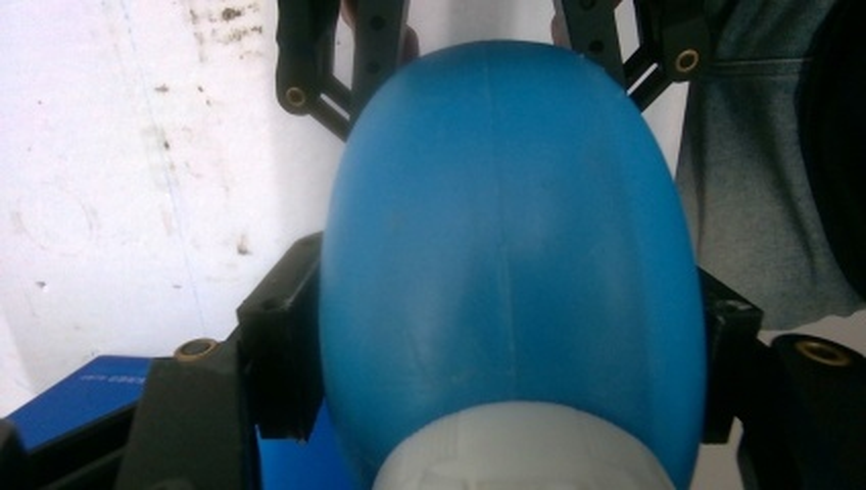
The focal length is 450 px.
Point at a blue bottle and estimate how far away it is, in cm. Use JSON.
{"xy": [511, 254], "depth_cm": 6.2}
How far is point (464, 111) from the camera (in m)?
0.068
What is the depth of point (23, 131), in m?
0.269
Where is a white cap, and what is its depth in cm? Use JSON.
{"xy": [525, 450], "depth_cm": 5.0}
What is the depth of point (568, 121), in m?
0.067
